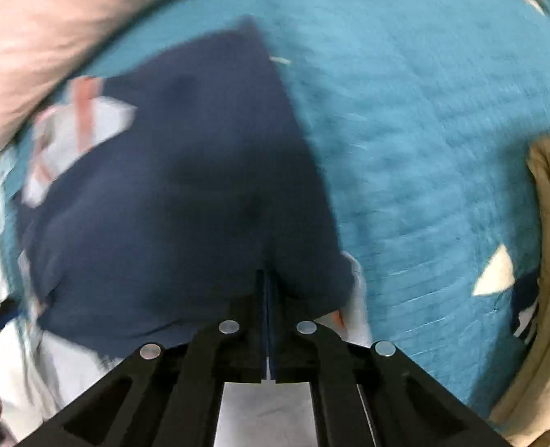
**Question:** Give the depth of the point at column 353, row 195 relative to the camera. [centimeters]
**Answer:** 13.7 centimeters.

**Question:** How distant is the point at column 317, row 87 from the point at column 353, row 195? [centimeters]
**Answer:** 7.3 centimeters.

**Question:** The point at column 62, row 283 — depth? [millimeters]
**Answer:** 150 millimeters.

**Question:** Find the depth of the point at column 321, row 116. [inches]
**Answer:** 5.6 inches.

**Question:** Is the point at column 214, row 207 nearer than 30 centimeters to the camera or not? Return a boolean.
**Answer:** True

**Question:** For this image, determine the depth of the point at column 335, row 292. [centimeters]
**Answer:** 12.0 centimeters.

